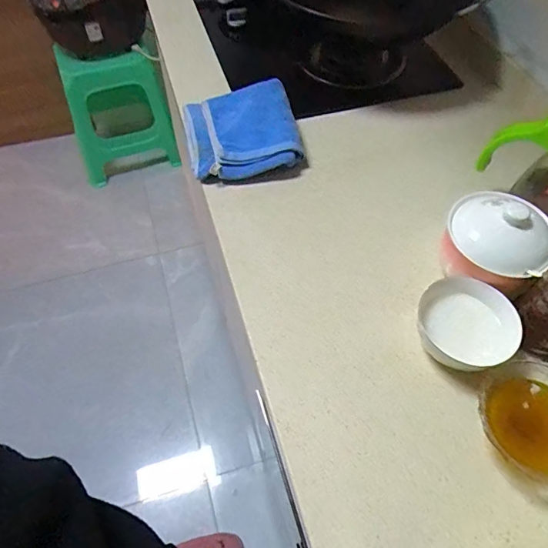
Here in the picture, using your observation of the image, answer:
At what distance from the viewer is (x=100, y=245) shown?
1.524m

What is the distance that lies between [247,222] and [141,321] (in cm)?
92.9

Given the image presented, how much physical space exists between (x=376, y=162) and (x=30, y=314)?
1.180 meters

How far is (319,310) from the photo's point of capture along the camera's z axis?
1.792 ft

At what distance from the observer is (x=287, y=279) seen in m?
0.569

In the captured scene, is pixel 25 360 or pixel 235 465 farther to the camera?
pixel 25 360

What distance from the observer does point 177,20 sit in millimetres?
916

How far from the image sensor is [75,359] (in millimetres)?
1355

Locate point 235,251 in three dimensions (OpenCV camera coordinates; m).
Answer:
(-0.053, -0.031, 0.611)

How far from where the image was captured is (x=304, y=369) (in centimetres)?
50.5

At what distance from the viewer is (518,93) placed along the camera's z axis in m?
0.769

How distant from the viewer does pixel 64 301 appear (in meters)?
1.416

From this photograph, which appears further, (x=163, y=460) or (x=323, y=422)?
(x=163, y=460)

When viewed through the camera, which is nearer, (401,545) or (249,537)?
(401,545)

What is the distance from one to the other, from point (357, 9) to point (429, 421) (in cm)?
68.9

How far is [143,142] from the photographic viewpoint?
1.638 meters

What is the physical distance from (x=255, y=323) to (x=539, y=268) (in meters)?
0.330

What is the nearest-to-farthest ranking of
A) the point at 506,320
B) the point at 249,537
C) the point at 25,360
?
the point at 506,320 < the point at 249,537 < the point at 25,360

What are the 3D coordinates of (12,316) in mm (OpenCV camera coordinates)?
(-797, 130, 1359)

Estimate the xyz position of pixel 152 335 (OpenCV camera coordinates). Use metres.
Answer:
(-0.386, 0.195, 1.418)

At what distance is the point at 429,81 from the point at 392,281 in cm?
43.6

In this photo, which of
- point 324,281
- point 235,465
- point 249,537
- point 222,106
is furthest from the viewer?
point 235,465

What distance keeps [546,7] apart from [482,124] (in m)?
0.189
